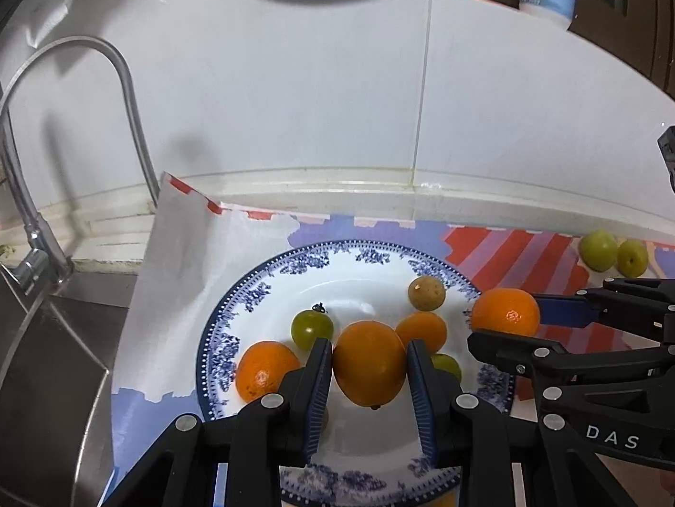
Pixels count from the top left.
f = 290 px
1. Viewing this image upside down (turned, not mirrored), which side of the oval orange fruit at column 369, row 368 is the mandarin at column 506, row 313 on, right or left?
left
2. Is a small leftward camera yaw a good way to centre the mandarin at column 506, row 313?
no
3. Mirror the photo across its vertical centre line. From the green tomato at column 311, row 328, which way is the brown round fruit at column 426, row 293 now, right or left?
left
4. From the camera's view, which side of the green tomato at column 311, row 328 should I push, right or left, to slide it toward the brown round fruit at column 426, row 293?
left
